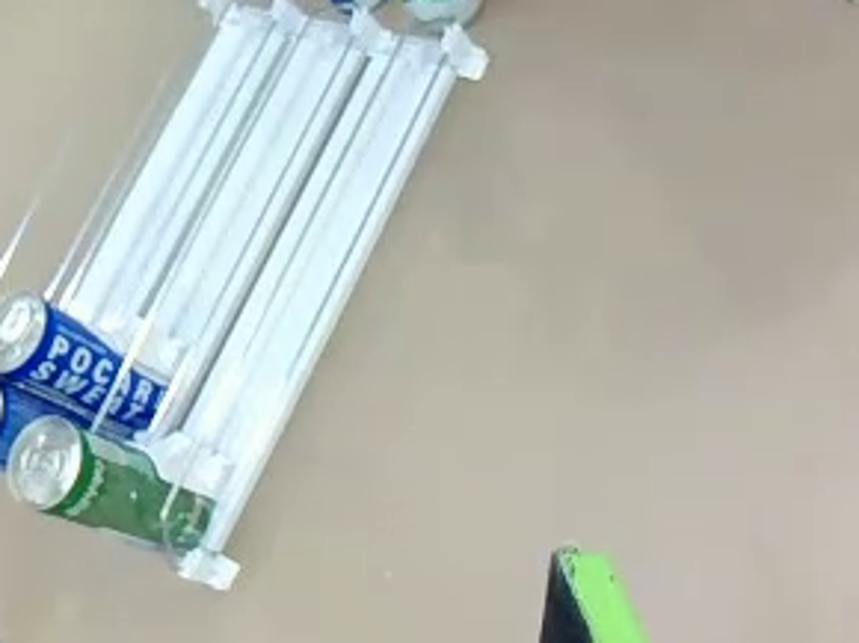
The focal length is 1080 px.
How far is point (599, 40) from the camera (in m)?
0.65
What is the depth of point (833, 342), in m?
0.51
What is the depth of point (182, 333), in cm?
72.5
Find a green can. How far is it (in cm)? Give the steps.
Position in the image: (90, 481)
Edge pixels: (93, 526), (126, 446)
Apparent size = √((126 - 93)² + (526 - 446)²) = 87 px
Physical size ≈ 4.7 cm
Distance from the camera = focal length · physical size / apparent size = 1080 · 4.7 / 87 = 58.3 cm
